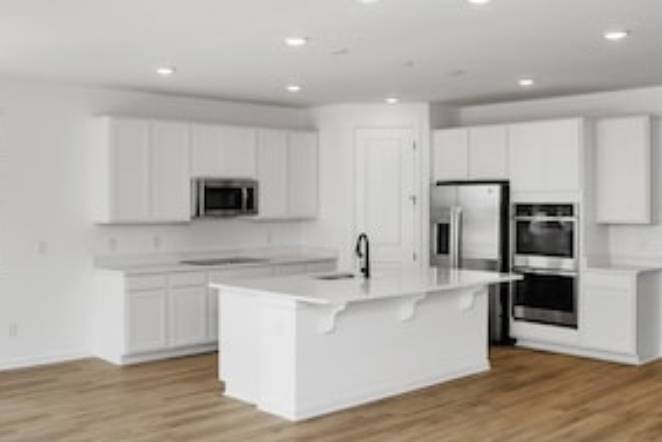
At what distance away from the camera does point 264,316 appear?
5.69 metres

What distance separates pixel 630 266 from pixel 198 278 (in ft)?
13.1

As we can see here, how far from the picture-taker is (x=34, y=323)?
6.95 metres

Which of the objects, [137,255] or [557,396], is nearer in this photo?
[557,396]

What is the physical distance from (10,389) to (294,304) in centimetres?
246

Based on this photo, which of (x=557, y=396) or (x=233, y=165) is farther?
(x=233, y=165)

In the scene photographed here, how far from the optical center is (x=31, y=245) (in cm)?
689

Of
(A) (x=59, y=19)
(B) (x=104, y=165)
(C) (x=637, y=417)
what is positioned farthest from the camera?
(B) (x=104, y=165)

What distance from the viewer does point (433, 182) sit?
8503mm

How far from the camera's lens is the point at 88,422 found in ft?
17.4

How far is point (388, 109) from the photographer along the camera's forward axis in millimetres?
8647

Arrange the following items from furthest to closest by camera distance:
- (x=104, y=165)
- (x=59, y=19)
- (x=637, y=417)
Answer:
(x=104, y=165)
(x=637, y=417)
(x=59, y=19)

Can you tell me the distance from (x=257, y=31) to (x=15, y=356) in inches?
149

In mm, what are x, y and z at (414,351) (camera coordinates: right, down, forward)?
(617, 981, 6255)

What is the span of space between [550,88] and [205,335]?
13.0 feet

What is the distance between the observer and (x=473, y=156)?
27.1 ft

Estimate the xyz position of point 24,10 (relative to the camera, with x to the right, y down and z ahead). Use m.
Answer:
(-1.67, -1.14, 4.22)

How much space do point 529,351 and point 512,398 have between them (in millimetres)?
1932

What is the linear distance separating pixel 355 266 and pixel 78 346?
294 cm

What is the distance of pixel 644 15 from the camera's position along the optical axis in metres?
4.58

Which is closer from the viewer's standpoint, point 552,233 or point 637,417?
point 637,417

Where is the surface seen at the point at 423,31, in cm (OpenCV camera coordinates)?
(56, -116, 493)

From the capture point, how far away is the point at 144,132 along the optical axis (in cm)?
728
